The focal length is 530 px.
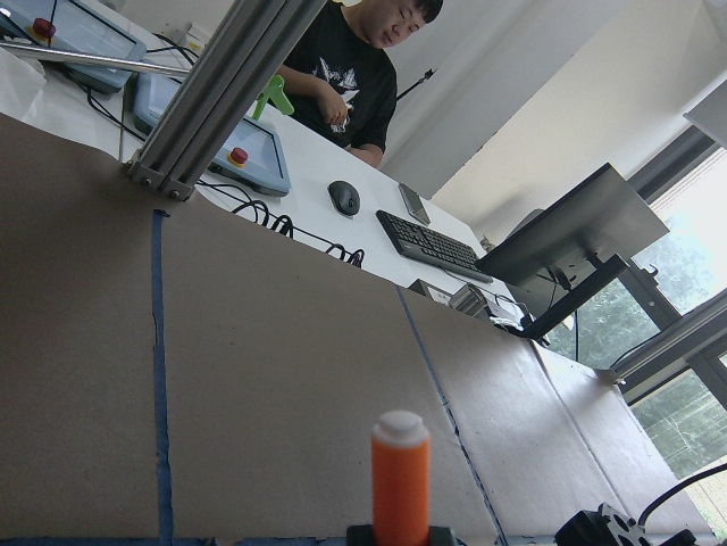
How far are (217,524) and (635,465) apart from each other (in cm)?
95.9

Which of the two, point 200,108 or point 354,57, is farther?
point 354,57

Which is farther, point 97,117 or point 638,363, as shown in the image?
point 638,363

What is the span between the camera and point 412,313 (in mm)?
827

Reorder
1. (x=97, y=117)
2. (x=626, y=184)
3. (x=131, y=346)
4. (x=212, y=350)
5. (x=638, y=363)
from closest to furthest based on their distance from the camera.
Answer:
(x=131, y=346), (x=212, y=350), (x=97, y=117), (x=626, y=184), (x=638, y=363)

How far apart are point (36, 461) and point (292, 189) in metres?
0.818

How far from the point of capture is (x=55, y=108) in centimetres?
73.2

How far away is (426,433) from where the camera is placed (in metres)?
0.145

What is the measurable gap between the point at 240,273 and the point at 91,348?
0.691 feet

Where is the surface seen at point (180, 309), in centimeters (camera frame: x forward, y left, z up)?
(49.1, 17.1, -3.2)

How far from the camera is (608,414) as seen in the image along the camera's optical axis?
45.42 inches

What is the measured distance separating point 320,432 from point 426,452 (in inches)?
15.06

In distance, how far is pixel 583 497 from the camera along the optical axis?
0.797 meters

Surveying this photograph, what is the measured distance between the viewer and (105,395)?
1.259 ft

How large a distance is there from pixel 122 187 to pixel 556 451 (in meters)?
0.733

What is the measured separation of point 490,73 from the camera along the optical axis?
7.712ft

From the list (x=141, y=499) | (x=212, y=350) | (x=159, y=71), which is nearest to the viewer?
(x=141, y=499)

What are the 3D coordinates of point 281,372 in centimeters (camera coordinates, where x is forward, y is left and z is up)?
(52.8, 8.3, -9.6)

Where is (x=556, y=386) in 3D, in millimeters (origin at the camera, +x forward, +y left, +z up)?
(1049, -381, -219)

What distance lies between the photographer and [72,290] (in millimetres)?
424

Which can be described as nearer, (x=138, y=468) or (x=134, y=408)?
(x=138, y=468)

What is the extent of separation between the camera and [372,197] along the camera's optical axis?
1381 mm

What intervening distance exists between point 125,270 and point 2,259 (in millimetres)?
98
